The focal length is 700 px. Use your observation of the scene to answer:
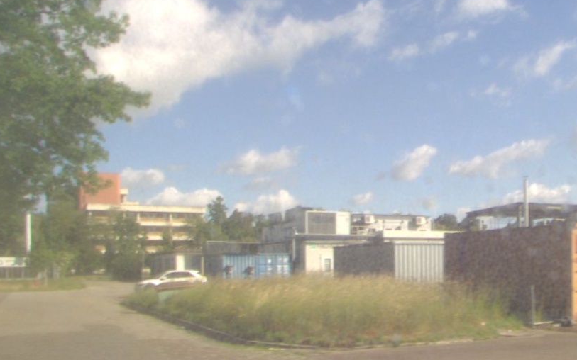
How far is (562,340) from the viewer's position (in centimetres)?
1395

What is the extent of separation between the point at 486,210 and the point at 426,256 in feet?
134

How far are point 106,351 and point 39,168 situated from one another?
64.0 ft

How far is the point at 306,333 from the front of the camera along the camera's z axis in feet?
49.7

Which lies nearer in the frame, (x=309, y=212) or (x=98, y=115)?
(x=98, y=115)

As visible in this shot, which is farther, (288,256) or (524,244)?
(288,256)

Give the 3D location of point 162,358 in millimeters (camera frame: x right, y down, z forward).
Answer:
(-2266, 3143, 12802)

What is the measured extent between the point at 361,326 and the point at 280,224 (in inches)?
1681

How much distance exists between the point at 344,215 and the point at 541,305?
33.4 m

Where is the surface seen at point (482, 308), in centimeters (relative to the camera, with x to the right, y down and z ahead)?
(477, 300, 1644)

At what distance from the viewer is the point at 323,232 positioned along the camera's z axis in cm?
5026

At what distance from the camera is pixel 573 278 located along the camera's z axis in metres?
16.9

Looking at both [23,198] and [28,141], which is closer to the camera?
[28,141]

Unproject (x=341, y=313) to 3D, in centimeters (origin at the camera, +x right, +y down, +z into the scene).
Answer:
(121, 292, 1564)

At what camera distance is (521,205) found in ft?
198

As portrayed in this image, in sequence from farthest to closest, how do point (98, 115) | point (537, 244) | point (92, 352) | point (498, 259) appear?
point (98, 115) > point (498, 259) > point (537, 244) > point (92, 352)

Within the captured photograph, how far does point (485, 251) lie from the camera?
20.4m

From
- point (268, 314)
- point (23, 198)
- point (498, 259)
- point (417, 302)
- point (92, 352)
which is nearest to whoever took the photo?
point (92, 352)

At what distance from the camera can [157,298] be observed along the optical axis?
3125cm

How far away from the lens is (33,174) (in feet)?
98.1

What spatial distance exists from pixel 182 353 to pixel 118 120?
1374 cm

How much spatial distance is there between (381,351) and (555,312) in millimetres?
6623

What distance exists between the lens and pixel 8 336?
1712 centimetres
